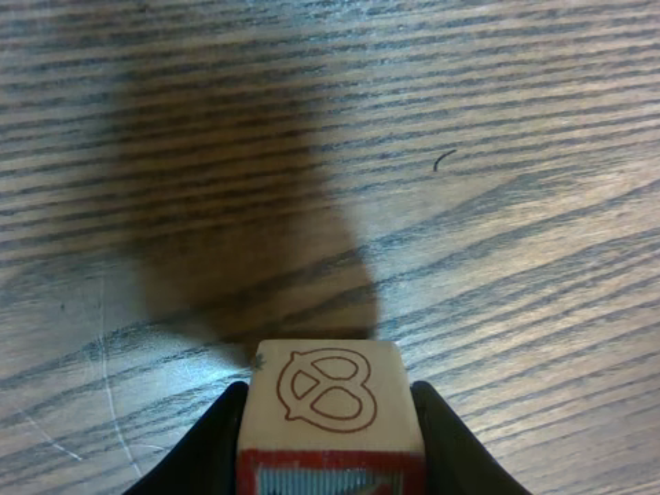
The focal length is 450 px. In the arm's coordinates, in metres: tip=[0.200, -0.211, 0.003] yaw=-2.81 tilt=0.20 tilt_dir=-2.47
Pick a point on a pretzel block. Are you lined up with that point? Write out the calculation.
Pretzel block: at (329, 431)
Where the gripper would land: (308, 364)
Error right in the picture ≈ -0.002 m
Error up in the picture ≈ 0.012 m (as if seen from straight overhead; perspective puts the point's pixel below the landing spot)
Picture right, in the arm's axes = (cos(yaw), sin(yaw)) = (cos(-2.81), sin(-2.81)) = (-0.946, -0.326)
Picture up, in the arm's axes = (-sin(yaw), cos(yaw)) = (0.326, -0.946)
Move = error right * picture right + error up * picture up = -0.002 * (-0.946, -0.326) + 0.012 * (0.326, -0.946) = (0.006, -0.011) m
Target = tip + move = (0.200, -0.211) + (0.006, -0.011) = (0.206, -0.222) m
Distance to move = sqrt(0.006^2 + (-0.011)^2) = 0.013 m
Lined up (within 0.02 m)? 0.013 < 0.02, so yes
